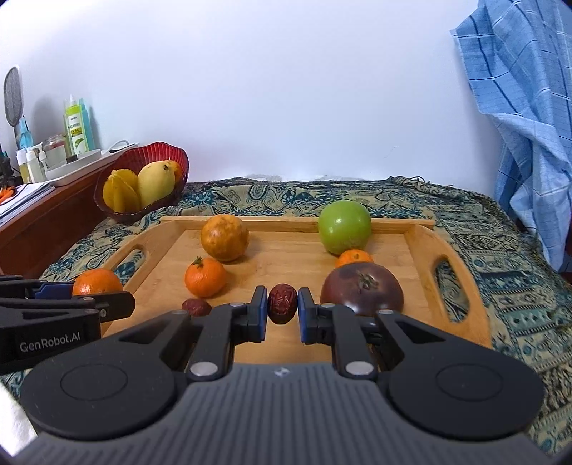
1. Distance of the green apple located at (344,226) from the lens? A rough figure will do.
261 millimeters
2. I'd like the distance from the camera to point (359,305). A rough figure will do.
173 millimeters
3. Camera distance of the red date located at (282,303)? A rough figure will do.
130 millimeters
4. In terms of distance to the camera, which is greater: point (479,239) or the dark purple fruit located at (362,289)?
Point (479,239)
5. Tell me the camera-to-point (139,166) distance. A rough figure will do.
569 millimeters
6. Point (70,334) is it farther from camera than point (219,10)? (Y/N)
N
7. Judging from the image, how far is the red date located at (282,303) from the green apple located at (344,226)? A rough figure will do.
150 millimeters
